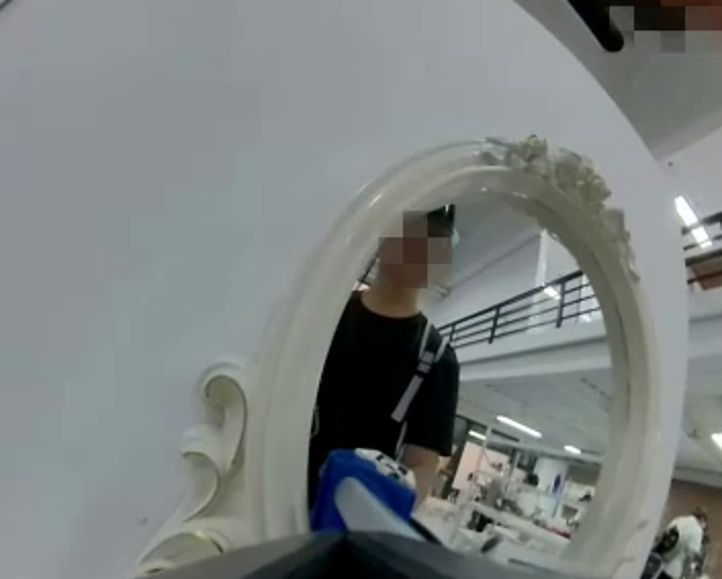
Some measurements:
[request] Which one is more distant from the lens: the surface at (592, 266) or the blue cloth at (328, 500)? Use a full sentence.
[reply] Checking the surface at (592, 266) against the blue cloth at (328, 500), the farther from the camera turns out to be the surface at (592, 266).
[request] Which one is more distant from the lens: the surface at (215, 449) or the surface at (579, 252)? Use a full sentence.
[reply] Checking the surface at (215, 449) against the surface at (579, 252), the farther from the camera turns out to be the surface at (579, 252).
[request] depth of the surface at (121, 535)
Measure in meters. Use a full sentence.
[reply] The camera is separated from the surface at (121, 535) by 0.15 meters.
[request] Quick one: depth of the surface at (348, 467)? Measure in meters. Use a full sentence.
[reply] Along the camera's viewing axis, the surface at (348, 467) is 0.21 meters out.
